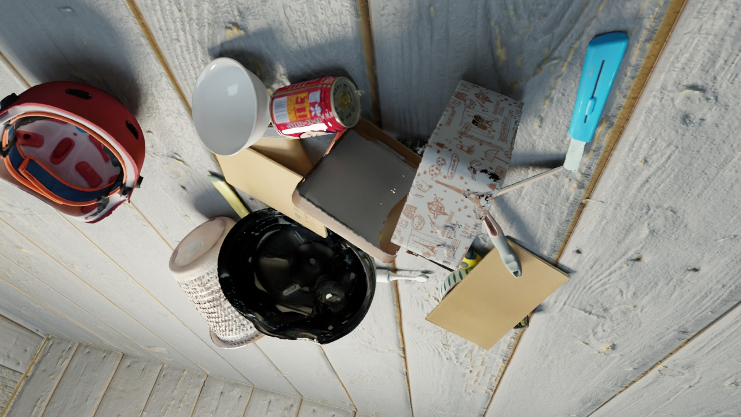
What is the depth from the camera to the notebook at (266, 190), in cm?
81.7
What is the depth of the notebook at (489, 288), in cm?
91.7
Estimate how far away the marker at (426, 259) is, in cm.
94.9
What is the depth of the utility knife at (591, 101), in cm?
57.0
